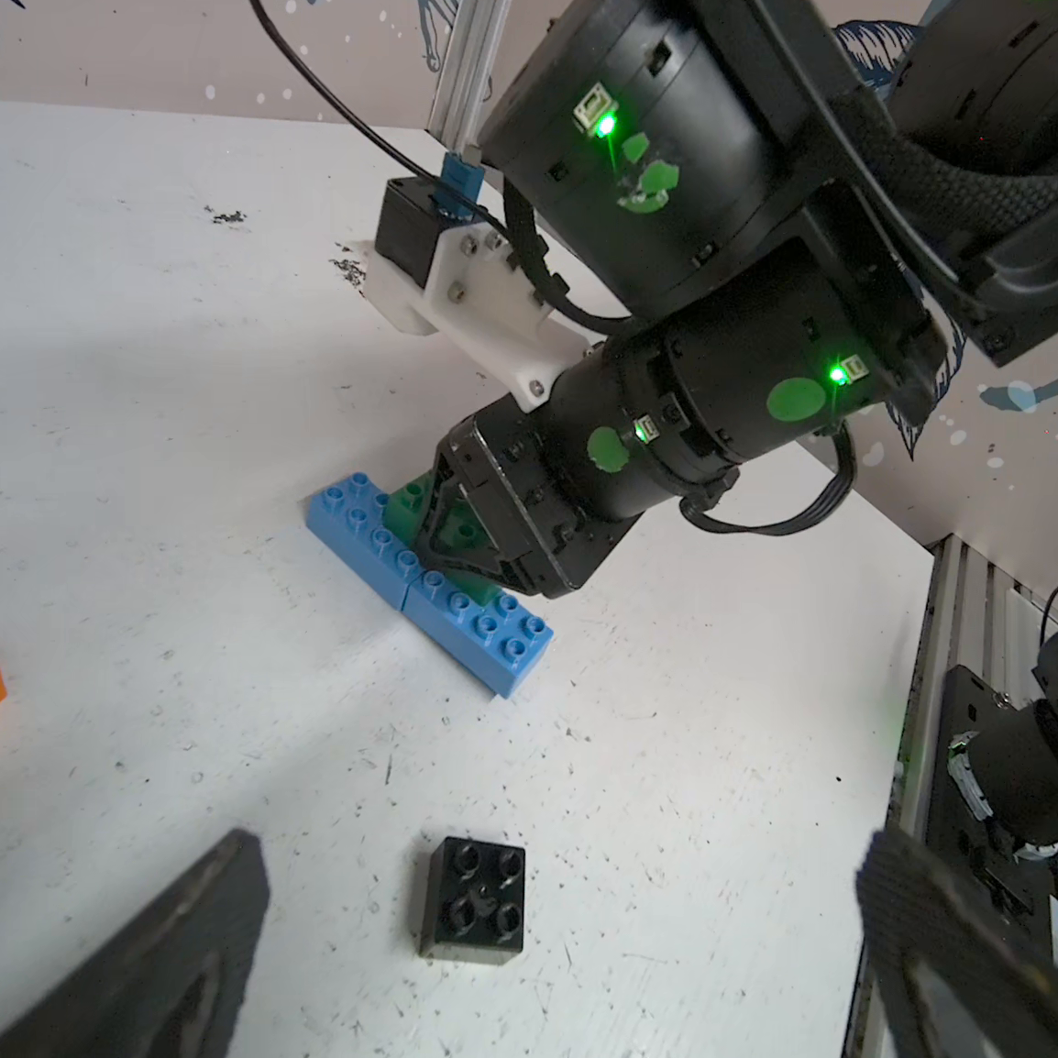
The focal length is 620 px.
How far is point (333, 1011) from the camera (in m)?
0.195
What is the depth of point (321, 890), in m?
0.214
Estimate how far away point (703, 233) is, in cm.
13.8
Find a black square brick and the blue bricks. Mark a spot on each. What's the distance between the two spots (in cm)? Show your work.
Black square brick: at (474, 901), depth ≈ 21.0 cm
Blue bricks: at (502, 639), depth ≈ 28.8 cm
Gap across the image ≈ 6.8 cm
Depth gap = 28.8 − 21.0 = 7.8 cm
Straight-line distance = √(gap across the image² + depth gap²) = √(6.8² + 7.8²) = 10.3 cm
